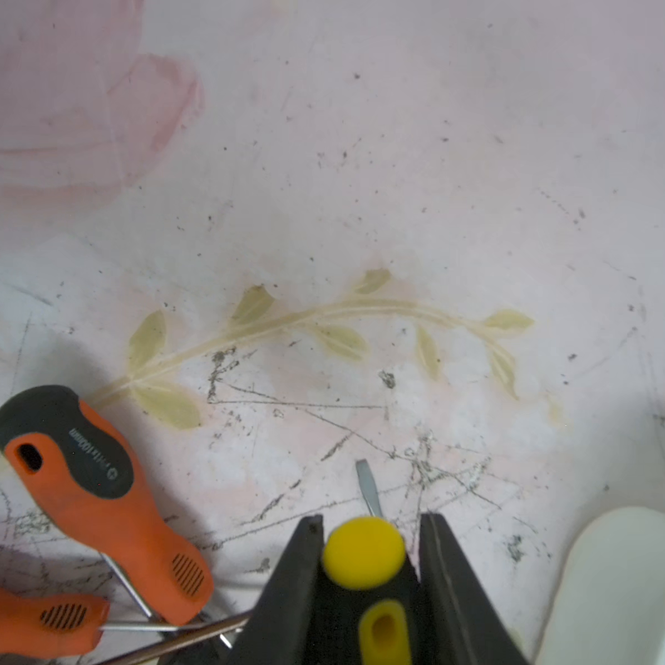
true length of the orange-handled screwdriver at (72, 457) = 4.0in.
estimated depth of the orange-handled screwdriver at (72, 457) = 5.1in.
